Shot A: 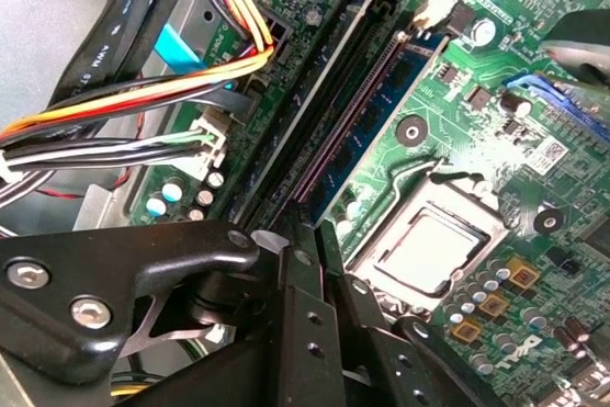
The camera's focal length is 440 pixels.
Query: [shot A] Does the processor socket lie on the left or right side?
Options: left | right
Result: right
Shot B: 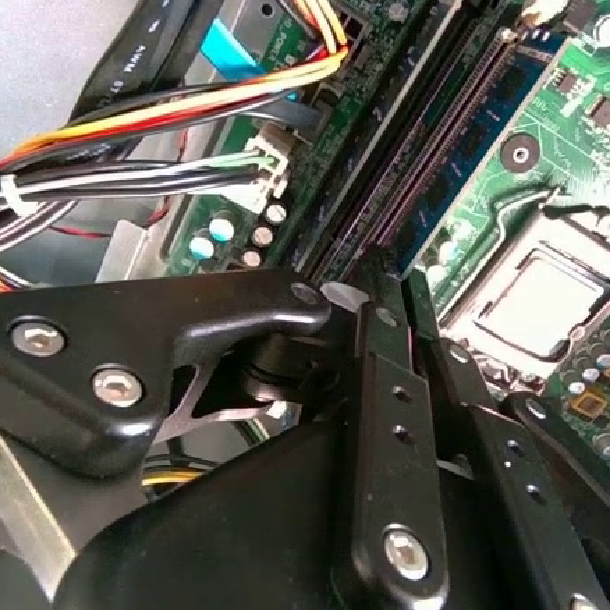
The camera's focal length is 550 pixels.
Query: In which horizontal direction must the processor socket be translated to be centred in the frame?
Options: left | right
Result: left
